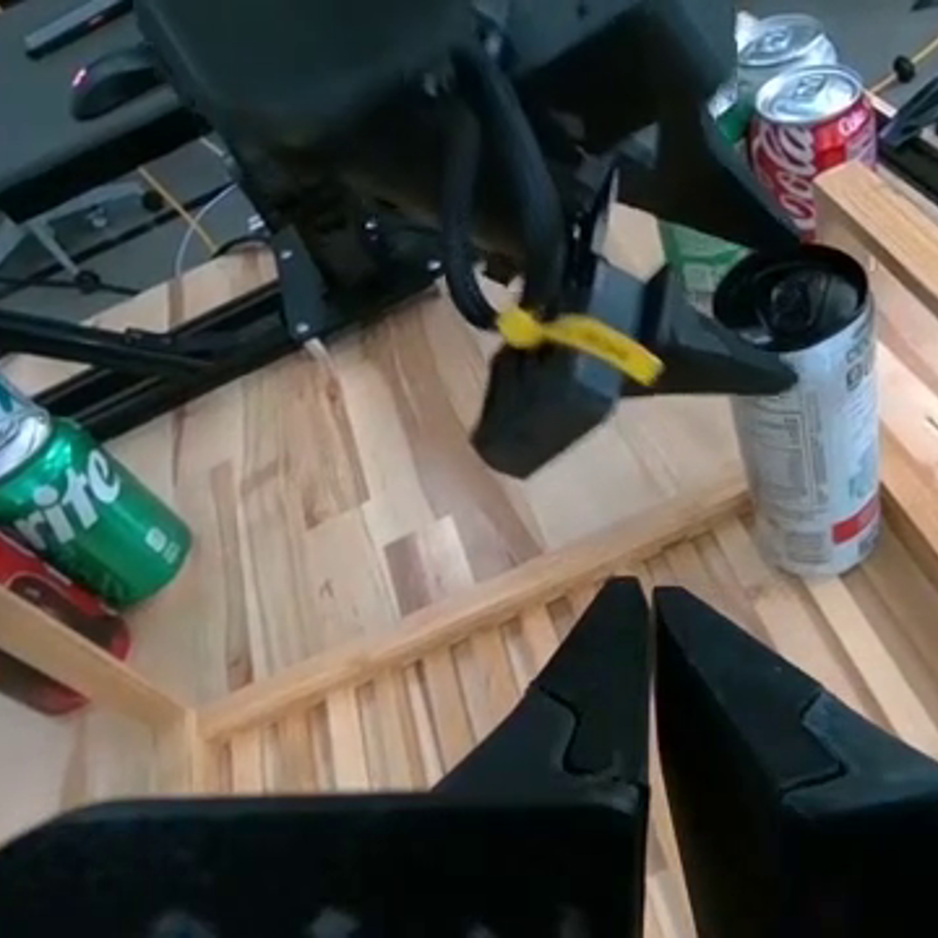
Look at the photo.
1. Guess how far the green can located at [45, 483] is from the lens. Tell me briefly.
About 438 millimeters from the camera.
2. Must the end effector translate rightward to align with the green can located at [45, 483]?
nope
